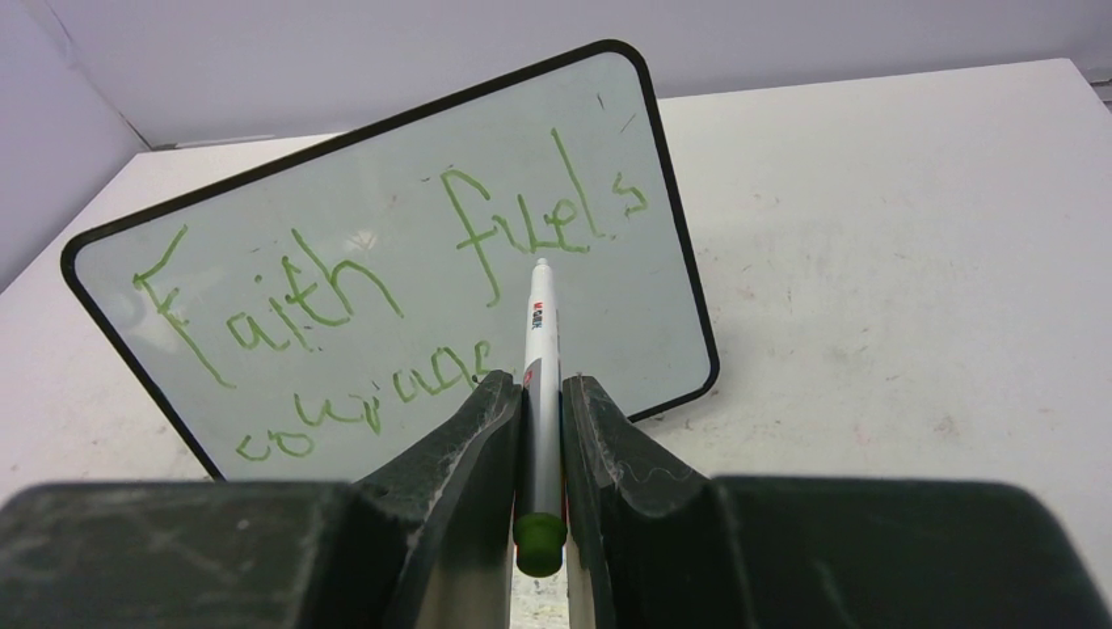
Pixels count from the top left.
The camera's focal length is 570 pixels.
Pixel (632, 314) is 3.3 inches above the work surface.
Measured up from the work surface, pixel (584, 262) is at 4.7 inches.
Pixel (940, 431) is 0.0 inches above the work surface.
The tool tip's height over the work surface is 8.4 inches.
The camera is 13.2 inches above the work surface.
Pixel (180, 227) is 7.7 inches above the work surface.
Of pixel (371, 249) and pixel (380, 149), pixel (380, 149) is higher.
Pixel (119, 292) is 7.0 inches above the work surface.
